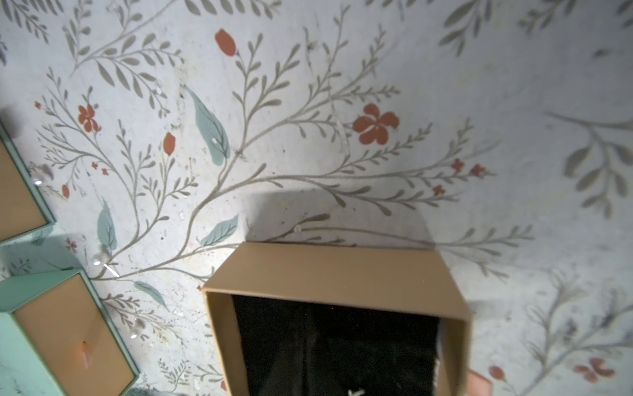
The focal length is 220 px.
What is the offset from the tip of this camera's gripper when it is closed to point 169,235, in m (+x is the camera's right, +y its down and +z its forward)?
(-0.076, -0.030, 0.027)

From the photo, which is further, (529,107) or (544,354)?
(544,354)

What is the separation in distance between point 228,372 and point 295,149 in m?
0.10

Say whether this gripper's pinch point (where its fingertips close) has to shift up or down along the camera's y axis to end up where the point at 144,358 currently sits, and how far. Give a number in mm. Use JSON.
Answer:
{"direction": "down", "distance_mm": 63}

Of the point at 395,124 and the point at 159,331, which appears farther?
the point at 159,331

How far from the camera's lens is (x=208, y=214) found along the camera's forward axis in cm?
11.1

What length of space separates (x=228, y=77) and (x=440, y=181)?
0.294 ft

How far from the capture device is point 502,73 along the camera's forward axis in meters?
0.07

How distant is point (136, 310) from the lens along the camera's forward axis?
5.88 inches

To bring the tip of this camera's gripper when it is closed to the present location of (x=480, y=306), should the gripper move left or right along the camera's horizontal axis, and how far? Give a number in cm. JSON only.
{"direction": "right", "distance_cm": 7.1}

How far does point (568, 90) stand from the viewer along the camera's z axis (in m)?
0.07

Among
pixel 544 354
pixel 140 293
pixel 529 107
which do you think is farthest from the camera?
pixel 140 293

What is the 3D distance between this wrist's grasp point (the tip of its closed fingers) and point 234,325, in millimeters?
35

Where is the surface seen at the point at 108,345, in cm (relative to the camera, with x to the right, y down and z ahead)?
(-14.0, 10.0, 15.7)

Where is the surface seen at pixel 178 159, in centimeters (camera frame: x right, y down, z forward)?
(-6.1, -1.6, 10.6)

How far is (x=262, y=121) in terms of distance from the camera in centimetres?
9.1

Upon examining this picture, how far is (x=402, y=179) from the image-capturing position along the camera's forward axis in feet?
0.28

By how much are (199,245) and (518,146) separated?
14.1 centimetres

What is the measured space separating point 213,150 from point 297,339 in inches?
3.10

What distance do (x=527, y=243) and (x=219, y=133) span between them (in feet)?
0.41

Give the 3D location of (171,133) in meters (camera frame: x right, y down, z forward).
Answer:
(-0.062, -0.026, 0.102)

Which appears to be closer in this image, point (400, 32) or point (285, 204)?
point (400, 32)

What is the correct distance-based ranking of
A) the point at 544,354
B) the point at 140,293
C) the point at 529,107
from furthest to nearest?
the point at 140,293, the point at 544,354, the point at 529,107

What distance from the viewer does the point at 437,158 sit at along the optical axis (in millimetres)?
80

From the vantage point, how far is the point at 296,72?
0.270 feet

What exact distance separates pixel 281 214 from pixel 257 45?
0.208 ft

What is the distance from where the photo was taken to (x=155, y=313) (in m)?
0.14
